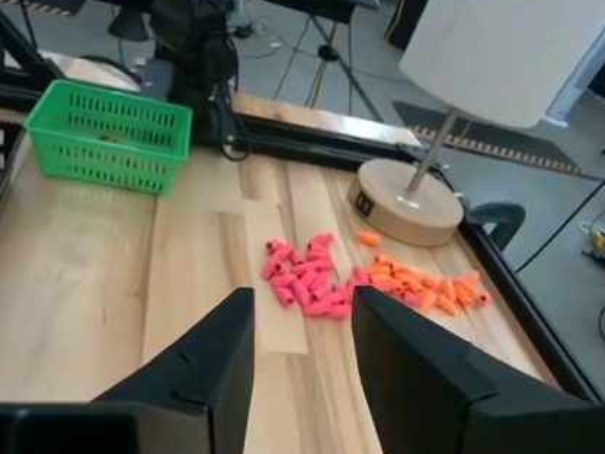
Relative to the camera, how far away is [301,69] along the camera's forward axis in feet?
10.984

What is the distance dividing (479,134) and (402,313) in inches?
142.41

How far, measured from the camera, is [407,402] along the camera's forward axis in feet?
0.259

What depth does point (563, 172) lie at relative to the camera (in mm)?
3372

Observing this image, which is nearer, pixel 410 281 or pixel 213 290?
pixel 213 290

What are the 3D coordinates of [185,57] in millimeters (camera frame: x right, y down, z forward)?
(-134, -193, 525)

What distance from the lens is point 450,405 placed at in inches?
2.59

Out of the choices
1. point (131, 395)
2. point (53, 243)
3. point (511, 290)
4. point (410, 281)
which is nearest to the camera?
point (131, 395)

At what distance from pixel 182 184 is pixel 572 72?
0.405 m

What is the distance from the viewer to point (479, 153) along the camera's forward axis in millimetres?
3165

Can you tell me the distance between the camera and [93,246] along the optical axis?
40.3cm

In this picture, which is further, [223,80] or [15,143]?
[223,80]

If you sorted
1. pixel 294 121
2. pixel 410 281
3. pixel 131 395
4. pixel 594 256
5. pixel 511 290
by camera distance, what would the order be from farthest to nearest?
1. pixel 594 256
2. pixel 294 121
3. pixel 511 290
4. pixel 410 281
5. pixel 131 395

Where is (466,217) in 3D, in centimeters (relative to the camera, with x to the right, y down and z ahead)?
(20.6, -1.2, 61.3)

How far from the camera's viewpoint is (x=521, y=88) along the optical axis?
0.453 metres

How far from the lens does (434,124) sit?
10.855 feet

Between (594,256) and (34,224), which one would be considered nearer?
(34,224)

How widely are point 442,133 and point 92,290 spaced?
410 millimetres

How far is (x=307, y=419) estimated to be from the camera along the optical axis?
347 millimetres

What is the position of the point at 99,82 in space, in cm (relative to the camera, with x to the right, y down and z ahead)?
(-28.0, -20.0, 62.7)

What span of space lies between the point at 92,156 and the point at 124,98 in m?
0.107

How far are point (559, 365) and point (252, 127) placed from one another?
44.5 cm

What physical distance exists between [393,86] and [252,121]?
328.2 centimetres
